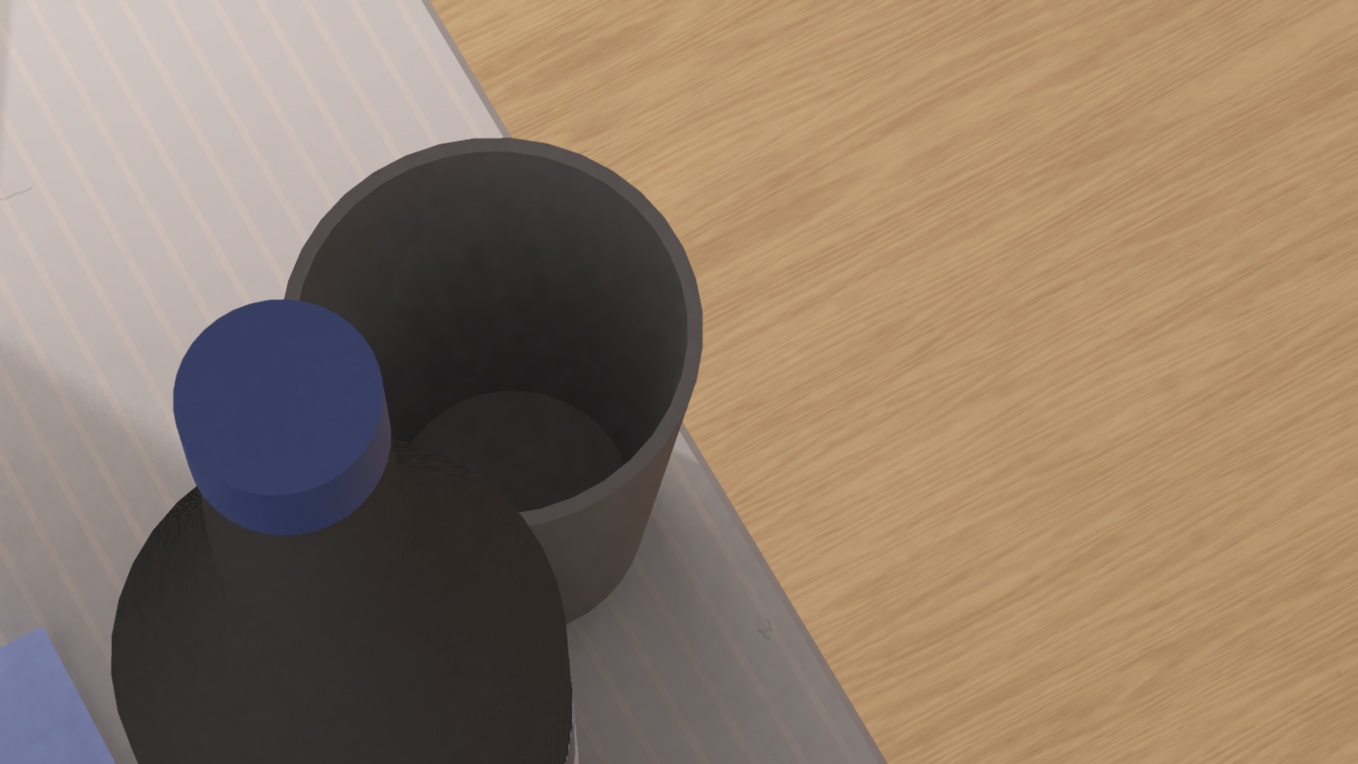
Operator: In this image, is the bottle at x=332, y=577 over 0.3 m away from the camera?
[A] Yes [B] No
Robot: A
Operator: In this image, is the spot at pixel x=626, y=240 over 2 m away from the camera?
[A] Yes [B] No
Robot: B
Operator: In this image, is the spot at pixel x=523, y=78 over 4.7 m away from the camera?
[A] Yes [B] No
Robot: B
